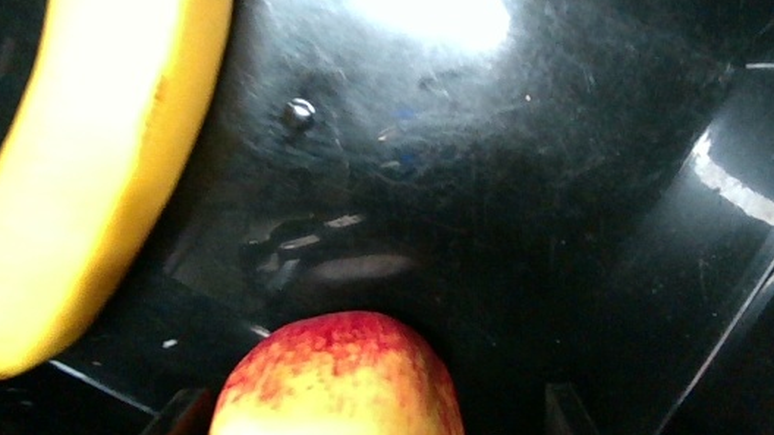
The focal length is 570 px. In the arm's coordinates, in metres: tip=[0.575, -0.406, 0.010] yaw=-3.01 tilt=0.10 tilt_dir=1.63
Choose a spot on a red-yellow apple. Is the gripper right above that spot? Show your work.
Red-yellow apple: at (333, 428)
Going straight down, the gripper lands at: (382, 399)
Offset right in the picture ≈ -0.007 m
Offset up in the picture ≈ 0.017 m (measured parallel to the ground, though from here the point appears below the landing spot)
Picture right, in the arm's axes = (cos(yaw), sin(yaw)) = (cos(-3.01), sin(-3.01)) = (-0.991, -0.131)
Picture up, in the arm's axes = (-sin(yaw), cos(yaw)) = (0.131, -0.991)
Move = offset right × picture right + offset up × picture up = -0.007 × (-0.991, -0.131) + 0.017 × (0.131, -0.991) = (0.009, -0.016) m
Target = tip + move = (0.575, -0.406) + (0.009, -0.016) = (0.584, -0.422) m
Length of the move = √(0.009² + (-0.016)²) = 0.018 m
Lined up (within 0.02 m)? 0.018 < 0.02, so yes
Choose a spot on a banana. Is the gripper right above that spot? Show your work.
Banana: at (106, 120)
Going straight down, the gripper lands at: (382, 399)
Offset right in the picture ≈ -0.061 m
Offset up in the picture ≈ 0.084 m
Picture right, in the arm's axes = (cos(yaw), sin(yaw)) = (cos(-3.01), sin(-3.01)) = (-0.991, -0.131)
Picture up, in the arm's axes = (-sin(yaw), cos(yaw)) = (0.131, -0.991)
Move = offset right × picture right + offset up × picture up = -0.061 × (-0.991, -0.131) + 0.084 × (0.131, -0.991) = (0.071, -0.075) m
Target = tip + move = (0.575, -0.406) + (0.071, -0.075) = (0.646, -0.481) m
Length of the move = √(0.071² + (-0.075)²) = 0.103 m
Lined up (within 0.02 m)? 0.103 ≥ 0.02, so no
